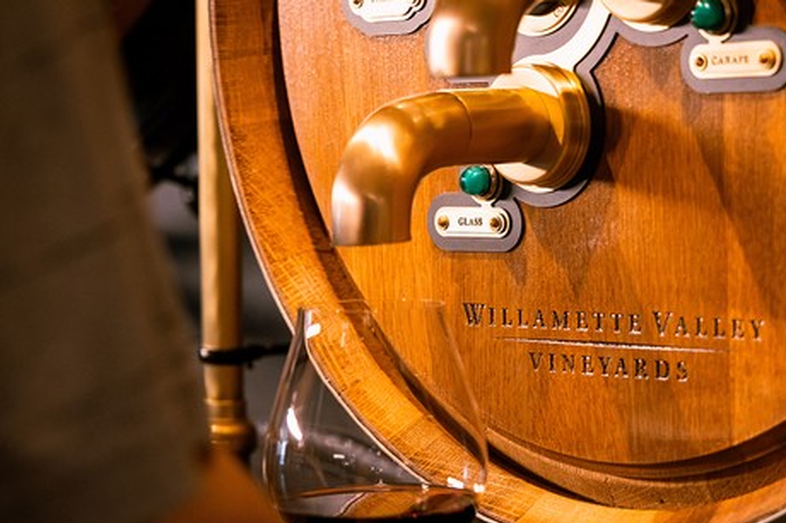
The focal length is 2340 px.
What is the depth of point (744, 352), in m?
1.124
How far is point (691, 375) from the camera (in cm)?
114.8
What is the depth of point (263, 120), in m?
1.301
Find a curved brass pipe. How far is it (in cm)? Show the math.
Pixel: (455, 137)
Opposite edges: (332, 195), (585, 99)
Span in the image = sqrt((585 - 332)^2 + (195 - 99)^2) = 271 px
Physical span: about 12.9 cm
Depth = focal length * physical span / span in the image = 2340 * 12.9 / 271 = 111.4 cm
